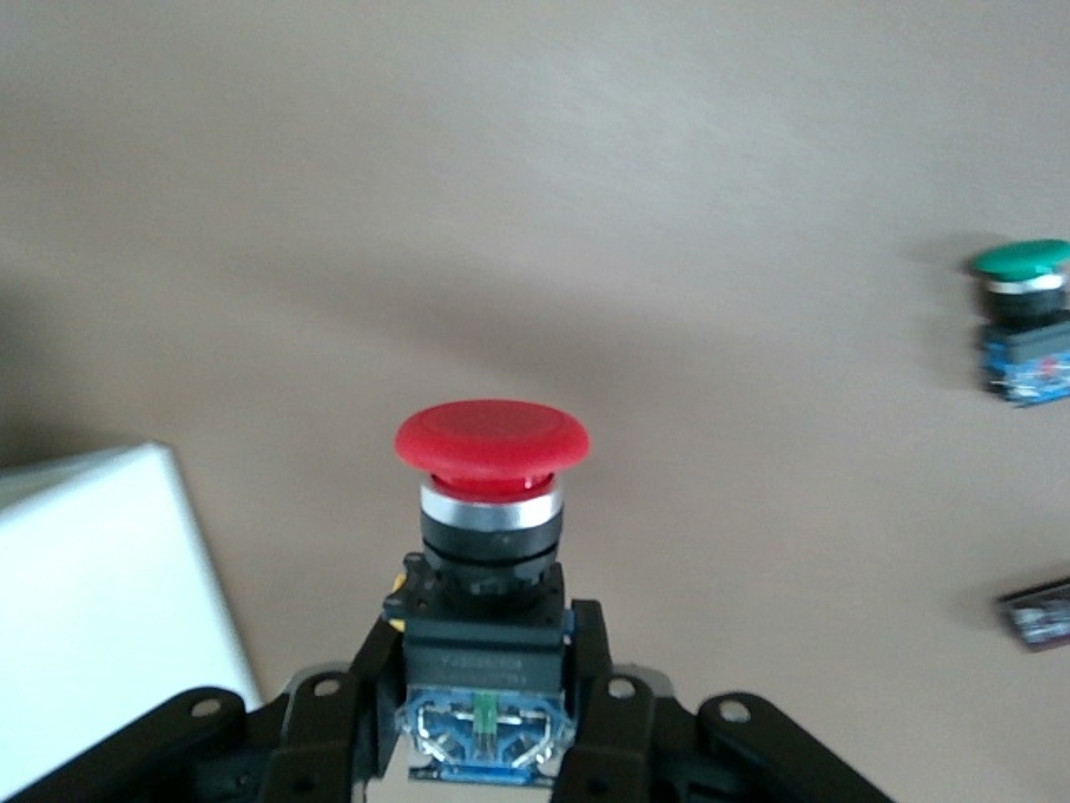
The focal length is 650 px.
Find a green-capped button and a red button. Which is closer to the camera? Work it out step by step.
Green-capped button: at (1027, 260), depth ~ 30.8 cm
Red button: at (492, 450), depth ~ 13.2 cm
Depths: 13.2 < 30.8
Closer to the camera: red button
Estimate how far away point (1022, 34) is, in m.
0.306
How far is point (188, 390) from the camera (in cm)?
39.7
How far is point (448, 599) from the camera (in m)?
0.139
